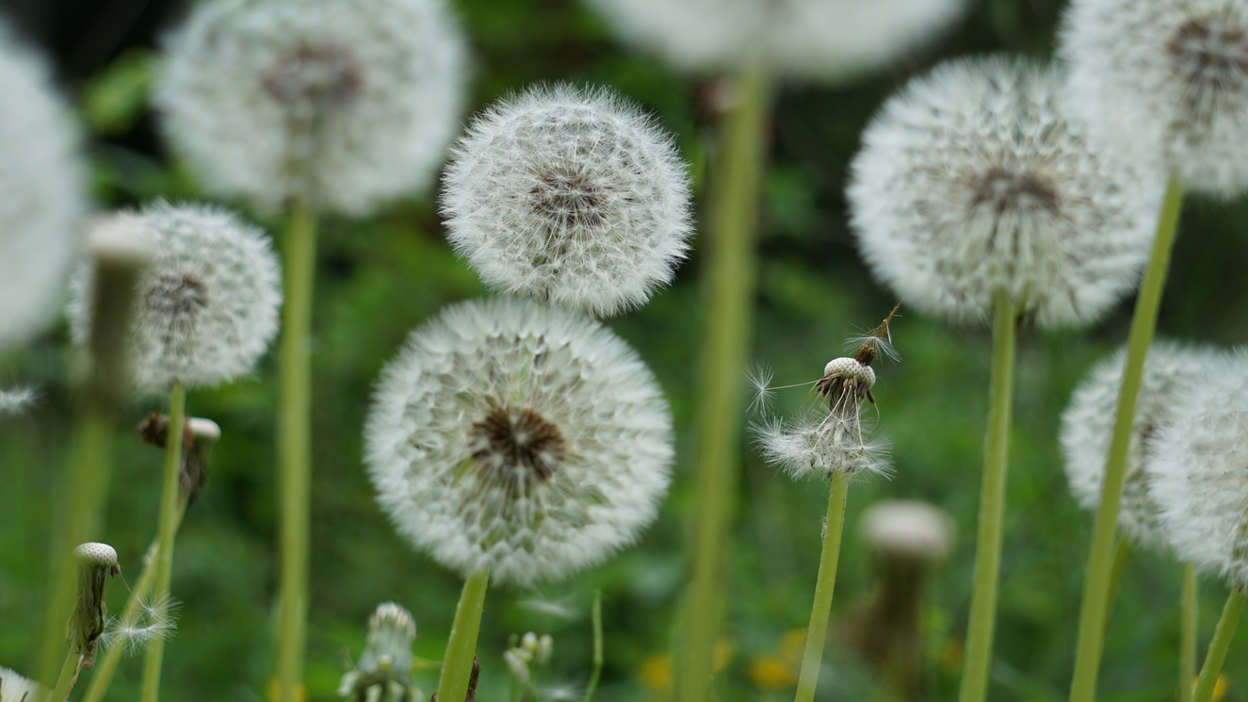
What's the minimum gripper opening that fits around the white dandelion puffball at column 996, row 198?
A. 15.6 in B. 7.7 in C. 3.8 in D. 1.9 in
D
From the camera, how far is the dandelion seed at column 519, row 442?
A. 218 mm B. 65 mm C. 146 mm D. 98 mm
A
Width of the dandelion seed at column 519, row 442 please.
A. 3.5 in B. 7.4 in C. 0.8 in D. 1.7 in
D
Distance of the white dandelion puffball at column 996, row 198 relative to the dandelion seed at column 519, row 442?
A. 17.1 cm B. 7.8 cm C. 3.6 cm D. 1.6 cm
B
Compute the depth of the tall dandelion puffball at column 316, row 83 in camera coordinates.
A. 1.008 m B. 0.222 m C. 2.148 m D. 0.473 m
B
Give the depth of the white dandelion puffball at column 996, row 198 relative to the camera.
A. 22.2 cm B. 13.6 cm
A
